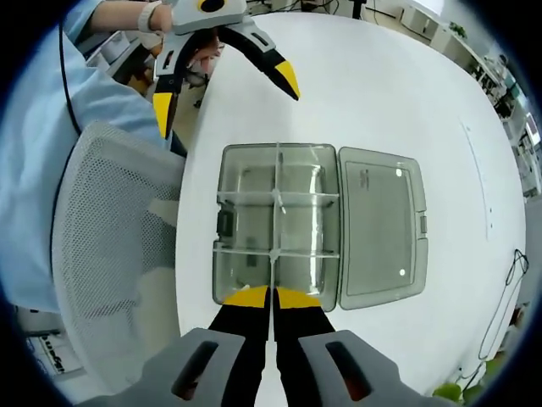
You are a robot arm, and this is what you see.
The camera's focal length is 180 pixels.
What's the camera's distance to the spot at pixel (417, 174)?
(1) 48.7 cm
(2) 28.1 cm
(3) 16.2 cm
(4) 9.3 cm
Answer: (3) 16.2 cm
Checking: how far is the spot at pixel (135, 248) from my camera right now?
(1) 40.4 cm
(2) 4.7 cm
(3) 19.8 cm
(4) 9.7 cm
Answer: (3) 19.8 cm
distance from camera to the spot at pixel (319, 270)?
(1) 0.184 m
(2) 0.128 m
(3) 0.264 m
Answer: (1) 0.184 m
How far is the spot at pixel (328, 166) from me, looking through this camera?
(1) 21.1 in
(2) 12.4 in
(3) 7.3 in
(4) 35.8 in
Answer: (3) 7.3 in
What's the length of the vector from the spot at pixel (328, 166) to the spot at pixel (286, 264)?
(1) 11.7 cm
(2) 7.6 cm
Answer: (1) 11.7 cm
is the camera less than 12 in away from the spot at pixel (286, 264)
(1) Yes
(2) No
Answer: (1) Yes
